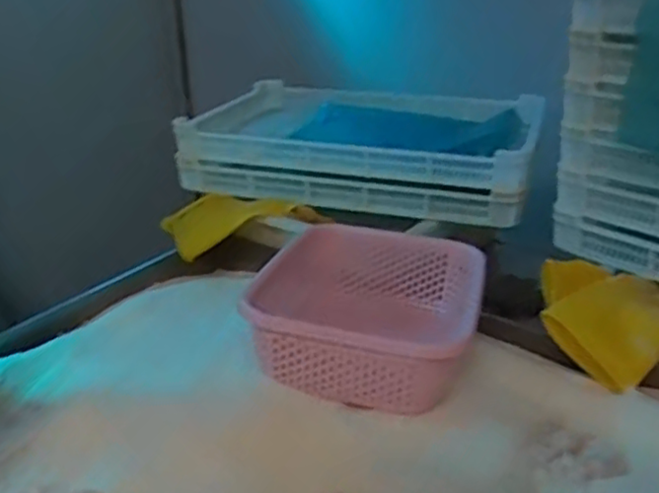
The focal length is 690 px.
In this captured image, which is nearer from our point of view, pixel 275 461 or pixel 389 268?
pixel 275 461

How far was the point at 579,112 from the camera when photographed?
0.894 meters

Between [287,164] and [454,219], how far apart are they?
11.35 inches

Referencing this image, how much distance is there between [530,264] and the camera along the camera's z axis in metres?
1.365

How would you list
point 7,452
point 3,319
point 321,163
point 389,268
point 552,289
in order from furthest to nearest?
1. point 3,319
2. point 321,163
3. point 389,268
4. point 552,289
5. point 7,452

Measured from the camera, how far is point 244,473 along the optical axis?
2.108 feet

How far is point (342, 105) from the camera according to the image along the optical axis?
1.421m

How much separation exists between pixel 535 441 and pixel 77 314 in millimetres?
737

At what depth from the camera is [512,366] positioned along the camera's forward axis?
83.4 centimetres

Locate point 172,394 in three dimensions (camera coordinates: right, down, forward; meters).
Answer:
(-0.179, 0.169, 0.787)

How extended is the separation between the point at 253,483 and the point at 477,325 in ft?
1.401

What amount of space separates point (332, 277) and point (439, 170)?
238mm

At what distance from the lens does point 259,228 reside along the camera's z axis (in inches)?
45.09

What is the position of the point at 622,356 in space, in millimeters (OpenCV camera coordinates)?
(334, 125, 787)

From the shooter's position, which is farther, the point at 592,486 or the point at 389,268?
the point at 389,268

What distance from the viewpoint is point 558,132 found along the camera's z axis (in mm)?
931

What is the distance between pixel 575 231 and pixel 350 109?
1.994 ft

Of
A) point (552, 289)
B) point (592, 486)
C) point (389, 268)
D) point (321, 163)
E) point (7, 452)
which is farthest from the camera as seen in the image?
point (321, 163)

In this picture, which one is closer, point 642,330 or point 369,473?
point 369,473

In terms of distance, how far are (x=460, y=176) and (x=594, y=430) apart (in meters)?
0.471

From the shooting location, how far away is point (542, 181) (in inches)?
42.03

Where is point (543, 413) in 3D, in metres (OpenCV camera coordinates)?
(0.226, 0.177, 0.730)

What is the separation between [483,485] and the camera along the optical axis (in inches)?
24.89
